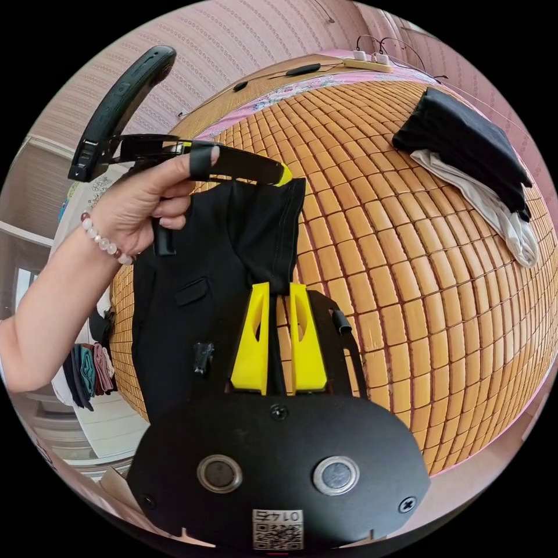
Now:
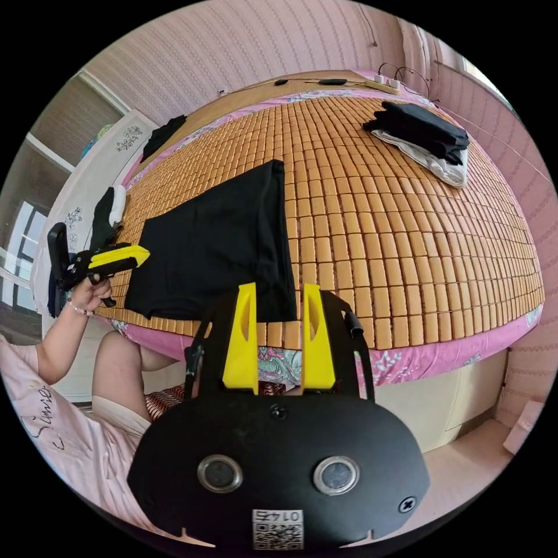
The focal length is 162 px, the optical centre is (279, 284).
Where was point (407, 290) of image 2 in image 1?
[441, 445]
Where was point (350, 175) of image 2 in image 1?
[405, 295]
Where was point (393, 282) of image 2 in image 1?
[430, 445]
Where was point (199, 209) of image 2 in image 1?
[182, 342]
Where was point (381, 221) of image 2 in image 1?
[439, 383]
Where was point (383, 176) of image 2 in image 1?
[454, 283]
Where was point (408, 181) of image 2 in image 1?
[483, 282]
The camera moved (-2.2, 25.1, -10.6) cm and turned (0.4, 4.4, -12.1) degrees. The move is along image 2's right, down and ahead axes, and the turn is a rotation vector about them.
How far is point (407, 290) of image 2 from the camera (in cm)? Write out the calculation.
Same point in image 1: (441, 445)
Lens distortion: too large to triangulate
Estimated depth ≈ 19.1 cm
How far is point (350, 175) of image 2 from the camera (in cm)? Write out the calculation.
Same point in image 1: (405, 295)
Lens distortion: too large to triangulate
Estimated depth ≈ 25.7 cm
